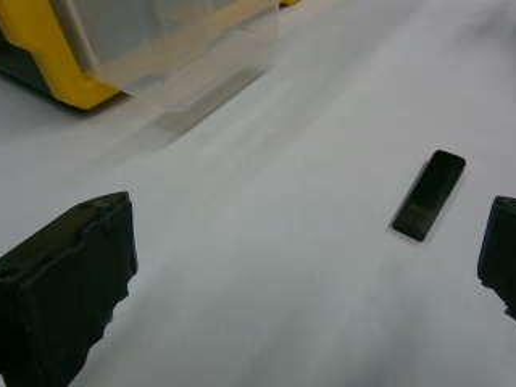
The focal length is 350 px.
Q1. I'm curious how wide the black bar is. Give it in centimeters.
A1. 1.7 cm.

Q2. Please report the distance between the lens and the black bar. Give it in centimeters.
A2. 17.9 cm.

